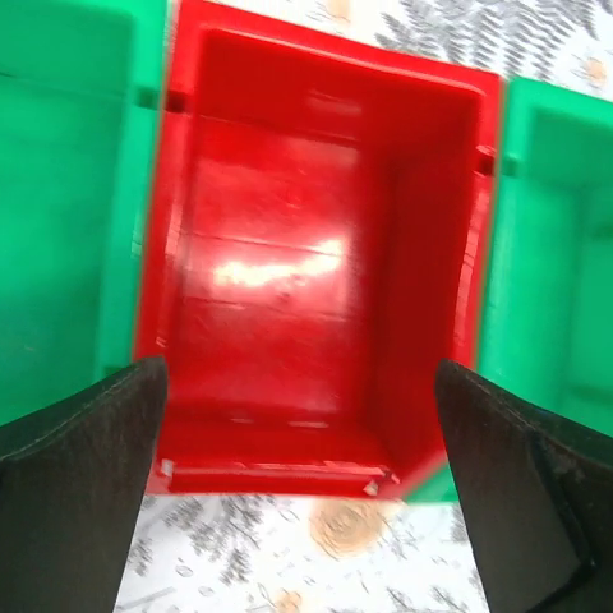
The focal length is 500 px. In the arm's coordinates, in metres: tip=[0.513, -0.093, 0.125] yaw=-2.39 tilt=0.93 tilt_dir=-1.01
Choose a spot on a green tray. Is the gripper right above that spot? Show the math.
Green tray: pixel (32, 95)
Spot straight below the gripper: (253, 352)
Gap right in the image ≈ -0.101 m
Gap up in the image ≈ 0.115 m
Image right, in the arm's axes = (cos(yaw), sin(yaw)) = (cos(-2.39), sin(-2.39)) = (-0.731, -0.683)
Image up, in the arm's axes = (-sin(yaw), cos(yaw)) = (0.683, -0.731)
Move = gap right × image right + gap up × image up = -0.101 × (-0.731, -0.683) + 0.115 × (0.683, -0.731) = (0.152, -0.015) m
Target = tip + move = (0.513, -0.093) + (0.152, -0.015) = (0.665, -0.108) m
Distance to move = √(0.152² + (-0.015)²) = 0.153 m
Lined up (within 0.02 m)? 0.153 ≥ 0.02, so no
